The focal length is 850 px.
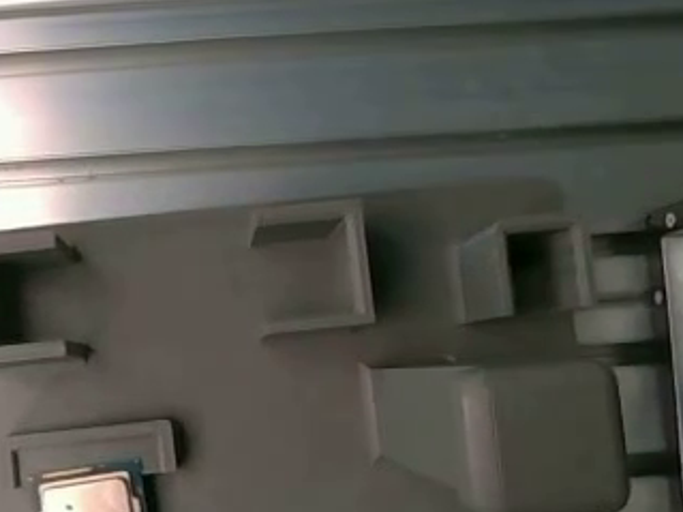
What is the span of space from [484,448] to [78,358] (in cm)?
15.9

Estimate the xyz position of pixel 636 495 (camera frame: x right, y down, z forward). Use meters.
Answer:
(0.104, 0.086, 0.312)

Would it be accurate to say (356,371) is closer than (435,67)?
Yes

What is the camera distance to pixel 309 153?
1.021ft

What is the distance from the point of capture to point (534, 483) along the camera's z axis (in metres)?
0.159

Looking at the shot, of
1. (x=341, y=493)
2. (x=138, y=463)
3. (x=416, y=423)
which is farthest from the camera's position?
(x=341, y=493)

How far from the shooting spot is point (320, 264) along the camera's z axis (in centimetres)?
29.8

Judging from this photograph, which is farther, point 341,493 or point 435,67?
point 435,67

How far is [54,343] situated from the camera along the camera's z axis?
0.803 feet

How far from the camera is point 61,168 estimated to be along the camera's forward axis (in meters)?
0.297

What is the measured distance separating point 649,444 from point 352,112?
16.0 centimetres

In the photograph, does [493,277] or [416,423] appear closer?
[416,423]

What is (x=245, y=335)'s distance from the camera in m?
0.292

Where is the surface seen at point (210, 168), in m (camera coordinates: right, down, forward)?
(-0.047, -0.031, 0.305)

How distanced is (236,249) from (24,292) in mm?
75

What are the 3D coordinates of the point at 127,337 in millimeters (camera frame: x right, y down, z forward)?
(-74, 28, 286)

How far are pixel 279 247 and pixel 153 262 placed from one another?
0.145 ft

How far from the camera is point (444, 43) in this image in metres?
0.324

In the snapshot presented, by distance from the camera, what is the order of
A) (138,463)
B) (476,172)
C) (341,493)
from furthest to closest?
1. (476,172)
2. (341,493)
3. (138,463)

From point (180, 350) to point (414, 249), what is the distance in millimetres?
89

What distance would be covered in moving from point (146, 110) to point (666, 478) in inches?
8.98

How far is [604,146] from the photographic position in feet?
1.076

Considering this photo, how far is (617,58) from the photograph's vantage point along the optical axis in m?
0.333
